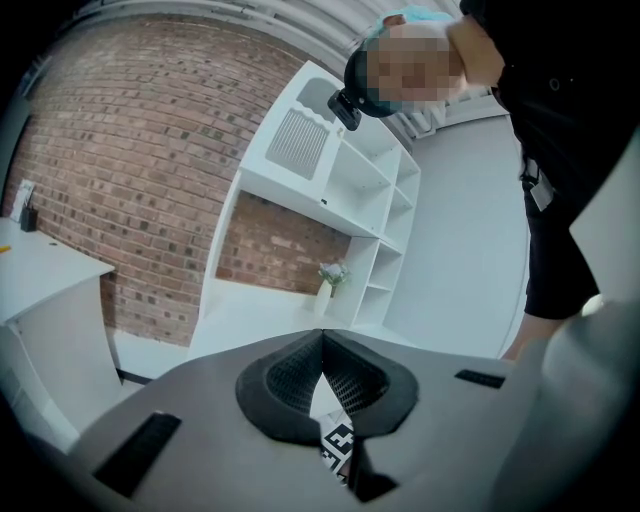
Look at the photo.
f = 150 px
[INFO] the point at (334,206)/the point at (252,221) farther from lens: the point at (334,206)
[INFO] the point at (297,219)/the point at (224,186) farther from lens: the point at (297,219)
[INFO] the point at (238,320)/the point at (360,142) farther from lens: the point at (360,142)
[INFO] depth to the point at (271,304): 74.1 cm
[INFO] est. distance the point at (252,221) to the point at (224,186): 22.3 cm
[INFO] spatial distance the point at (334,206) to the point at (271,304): 65.3 cm
